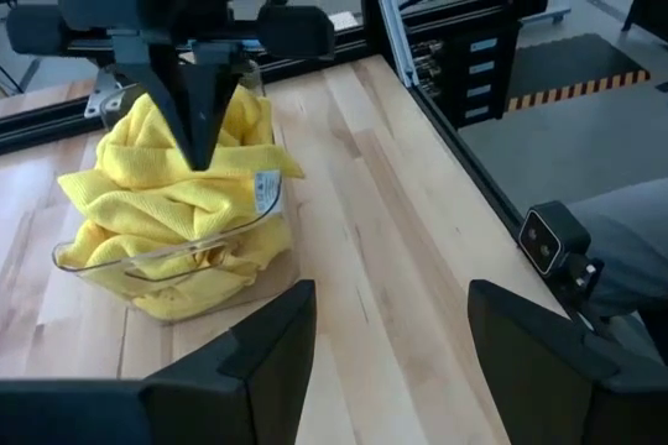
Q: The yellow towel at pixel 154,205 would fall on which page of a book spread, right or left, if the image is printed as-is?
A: Left
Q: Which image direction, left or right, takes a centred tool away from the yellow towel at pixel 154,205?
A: Right
